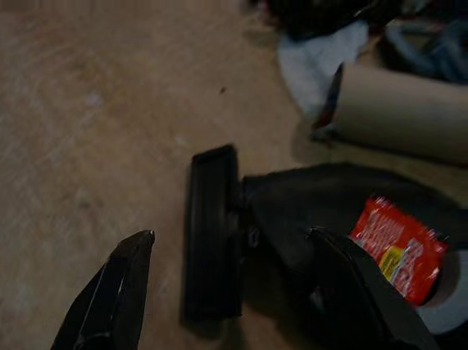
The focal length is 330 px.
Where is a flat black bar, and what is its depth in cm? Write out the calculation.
Position in the image: (213, 233)
Edges: (211, 150), (211, 319)
Apparent size = 319 - 150 = 169 px
Actual size ~ 7.6 cm
Depth = focal length * actual size / apparent size = 330 * 7.6 / 169 = 14.8 cm
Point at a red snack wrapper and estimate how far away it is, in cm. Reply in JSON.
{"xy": [396, 248], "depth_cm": 12.8}
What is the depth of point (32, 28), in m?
0.227
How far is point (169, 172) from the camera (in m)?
0.172
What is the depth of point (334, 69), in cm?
20.5
